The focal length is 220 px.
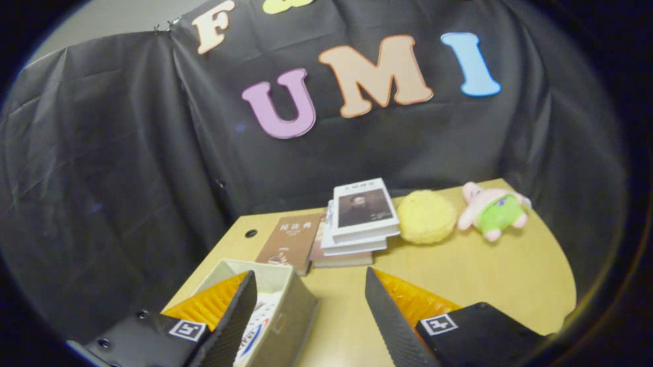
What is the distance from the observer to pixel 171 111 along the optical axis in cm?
80.4

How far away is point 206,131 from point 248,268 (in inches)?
32.59

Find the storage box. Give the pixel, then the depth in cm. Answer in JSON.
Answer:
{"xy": [287, 326], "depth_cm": 29.3}

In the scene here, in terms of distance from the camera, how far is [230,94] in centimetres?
85.2

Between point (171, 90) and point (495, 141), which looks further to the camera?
point (171, 90)

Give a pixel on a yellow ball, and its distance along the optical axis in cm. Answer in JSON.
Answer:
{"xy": [426, 216], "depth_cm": 50.8}

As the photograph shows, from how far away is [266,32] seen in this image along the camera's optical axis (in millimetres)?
675

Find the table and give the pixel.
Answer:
[499,276]

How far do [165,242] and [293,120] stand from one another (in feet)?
2.676

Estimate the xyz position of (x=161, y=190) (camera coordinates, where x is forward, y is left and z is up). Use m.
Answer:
(0.742, 0.703, -0.025)

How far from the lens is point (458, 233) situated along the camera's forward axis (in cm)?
53.0

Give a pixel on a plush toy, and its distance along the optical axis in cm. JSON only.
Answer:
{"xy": [493, 210], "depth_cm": 43.5}

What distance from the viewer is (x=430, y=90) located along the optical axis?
2.207ft

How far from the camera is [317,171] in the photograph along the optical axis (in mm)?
947

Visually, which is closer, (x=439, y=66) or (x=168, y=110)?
(x=439, y=66)

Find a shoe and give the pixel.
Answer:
(255, 336)

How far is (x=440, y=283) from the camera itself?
40.3cm

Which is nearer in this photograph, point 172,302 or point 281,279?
point 281,279

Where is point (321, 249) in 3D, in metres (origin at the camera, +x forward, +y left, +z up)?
(0.568, 0.011, -0.207)

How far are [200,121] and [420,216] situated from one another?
1051 mm

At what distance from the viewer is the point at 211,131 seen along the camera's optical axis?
931mm

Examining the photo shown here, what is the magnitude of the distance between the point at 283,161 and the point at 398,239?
622 mm
